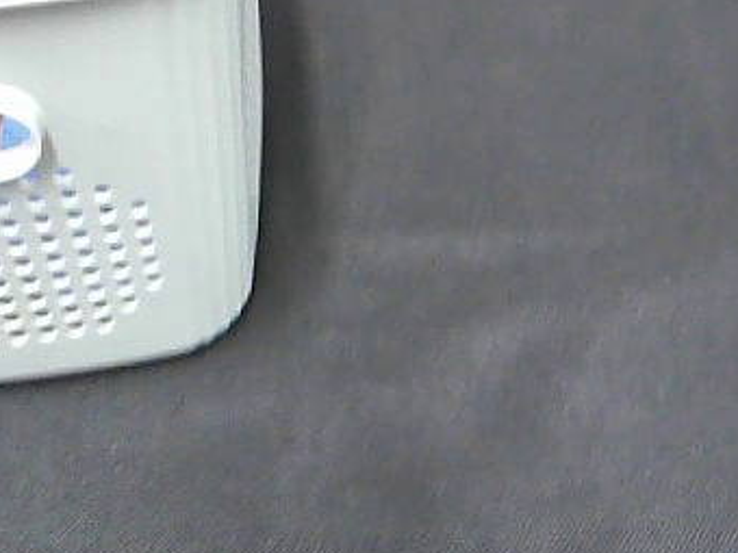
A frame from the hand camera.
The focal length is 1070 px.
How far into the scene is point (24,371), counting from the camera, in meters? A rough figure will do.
0.41 m
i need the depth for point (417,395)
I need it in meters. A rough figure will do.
0.42 m
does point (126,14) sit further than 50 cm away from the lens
no
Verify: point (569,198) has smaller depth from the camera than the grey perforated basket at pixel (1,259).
no
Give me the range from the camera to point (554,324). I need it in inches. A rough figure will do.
17 in
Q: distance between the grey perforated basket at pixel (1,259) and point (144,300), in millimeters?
53 mm
